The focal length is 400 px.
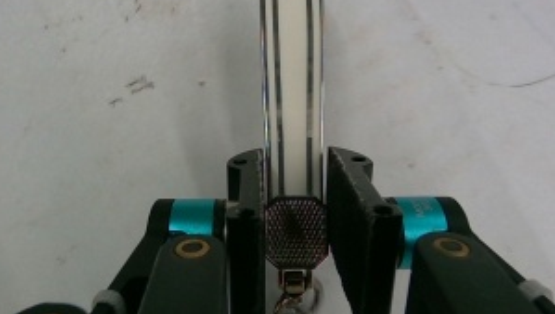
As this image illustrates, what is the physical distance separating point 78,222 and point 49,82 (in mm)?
50

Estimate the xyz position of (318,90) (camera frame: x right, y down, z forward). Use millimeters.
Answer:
(9, -15, 95)

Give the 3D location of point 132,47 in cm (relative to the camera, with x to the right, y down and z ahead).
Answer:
(-5.1, -3.8, 13.9)

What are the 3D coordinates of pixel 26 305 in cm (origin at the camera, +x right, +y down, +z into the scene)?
(-7.4, 4.4, 11.3)

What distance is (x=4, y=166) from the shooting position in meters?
0.124

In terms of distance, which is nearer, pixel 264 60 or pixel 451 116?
pixel 264 60

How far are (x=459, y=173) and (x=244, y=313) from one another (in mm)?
92

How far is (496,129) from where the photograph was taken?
14.0cm

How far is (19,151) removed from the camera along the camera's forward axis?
0.412 feet

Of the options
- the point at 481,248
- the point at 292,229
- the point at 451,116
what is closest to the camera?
the point at 481,248

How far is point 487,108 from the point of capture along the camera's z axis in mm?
142

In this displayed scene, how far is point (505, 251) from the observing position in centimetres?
12.8

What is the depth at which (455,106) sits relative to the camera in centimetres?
14.1

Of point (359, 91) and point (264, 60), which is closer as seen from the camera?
point (264, 60)

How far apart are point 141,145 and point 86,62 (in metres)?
0.037

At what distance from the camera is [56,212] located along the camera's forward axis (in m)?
0.121

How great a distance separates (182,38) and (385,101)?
0.074 m

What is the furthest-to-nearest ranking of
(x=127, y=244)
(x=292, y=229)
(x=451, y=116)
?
(x=451, y=116)
(x=127, y=244)
(x=292, y=229)

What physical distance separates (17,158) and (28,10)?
56 millimetres

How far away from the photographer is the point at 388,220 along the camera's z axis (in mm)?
74

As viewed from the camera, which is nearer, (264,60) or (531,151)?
(264,60)

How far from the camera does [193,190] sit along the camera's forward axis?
0.126 metres

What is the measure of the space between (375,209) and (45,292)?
99 mm
